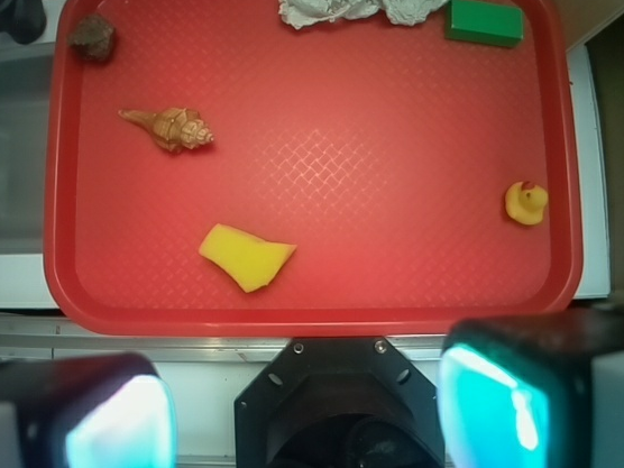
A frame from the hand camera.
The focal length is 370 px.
Checking: how far is the rock located at x=93, y=37 from pixel x=58, y=295? 198 mm
How much distance separates the camera from pixel x=388, y=47? 298 mm
Please tell me the depth of the rock located at x=93, y=37 as seen from the camera. 272 mm
What's the 3D distance pixel x=388, y=47 to pixel x=180, y=396? 320 mm
How much distance lies between pixel x=127, y=341 and pixel x=587, y=297, point to point? 371 mm
What's the depth of pixel x=58, y=295 in this frame? 265 mm
